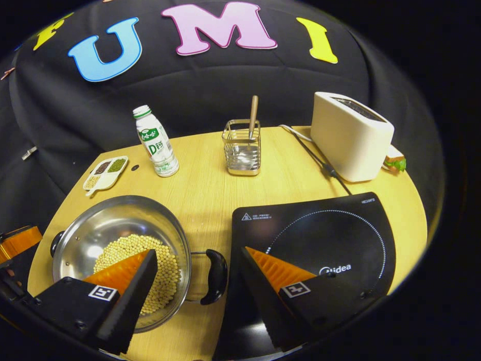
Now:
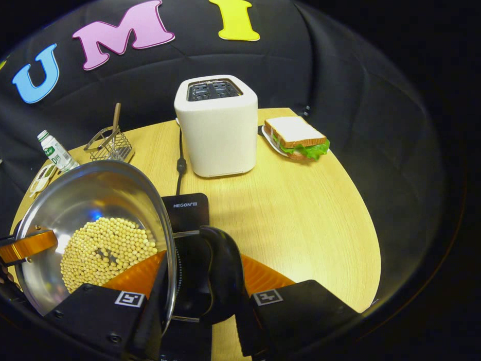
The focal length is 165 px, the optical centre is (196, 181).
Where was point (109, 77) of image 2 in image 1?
[205, 69]
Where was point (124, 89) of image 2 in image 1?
[222, 85]
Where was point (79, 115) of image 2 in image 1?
[159, 106]
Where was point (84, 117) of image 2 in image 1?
[165, 108]
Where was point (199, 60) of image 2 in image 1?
[295, 72]
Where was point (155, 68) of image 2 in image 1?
[257, 71]
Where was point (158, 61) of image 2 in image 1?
[261, 64]
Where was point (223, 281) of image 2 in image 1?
on the gripper
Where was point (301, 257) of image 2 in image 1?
out of view
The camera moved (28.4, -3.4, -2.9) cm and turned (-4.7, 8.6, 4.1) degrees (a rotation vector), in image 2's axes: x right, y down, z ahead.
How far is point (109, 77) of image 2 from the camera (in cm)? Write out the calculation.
In image 1: (205, 69)
Lens distortion: too large to triangulate
Depth by eye ≈ 46.8 cm
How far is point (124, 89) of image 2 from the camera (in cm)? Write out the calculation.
In image 1: (222, 85)
Lens distortion: too large to triangulate
Depth by eye ≈ 53.0 cm
